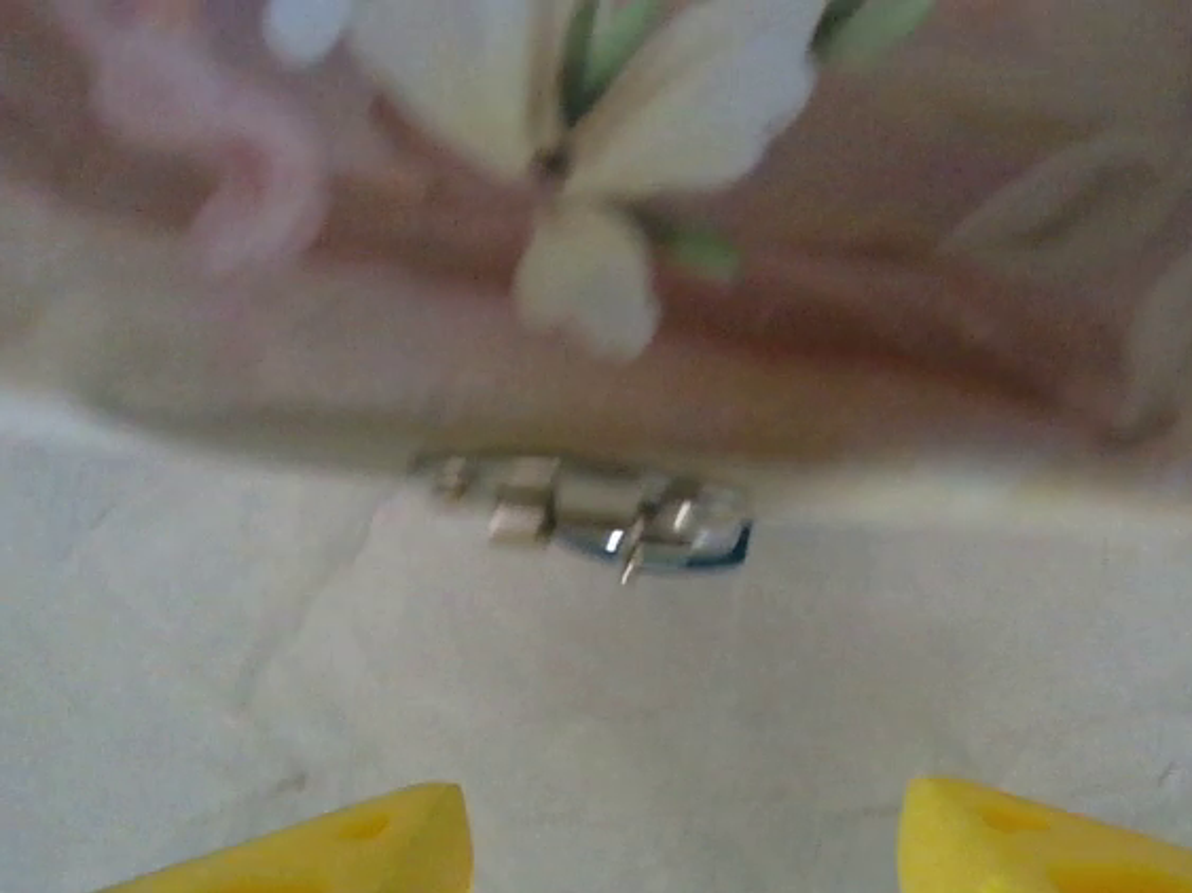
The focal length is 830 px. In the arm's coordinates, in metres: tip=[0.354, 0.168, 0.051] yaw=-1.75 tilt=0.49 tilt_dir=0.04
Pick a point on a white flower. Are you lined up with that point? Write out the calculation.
White flower: pixel (693, 111)
Going straight down, the gripper lands at: (708, 738)
Offset right in the picture: about 0.007 m
Offset up in the picture: about 0.056 m
Picture right, in the arm's axes = (cos(yaw), sin(yaw)) = (cos(-1.75), sin(-1.75)) = (-0.178, -0.984)
Picture up, in the arm's axes = (-sin(yaw), cos(yaw)) = (0.984, -0.178)
Move = offset right * picture right + offset up * picture up = 0.007 * (-0.178, -0.984) + 0.056 * (0.984, -0.178) = (0.054, -0.017) m
Goal = tip + move = (0.354, 0.168) + (0.054, -0.017) = (0.408, 0.151) m
Length of the move = sqrt(0.054^2 + (-0.017)^2) = 0.057 m
Lined up (within 0.02 m)? 0.057 >= 0.02, so no
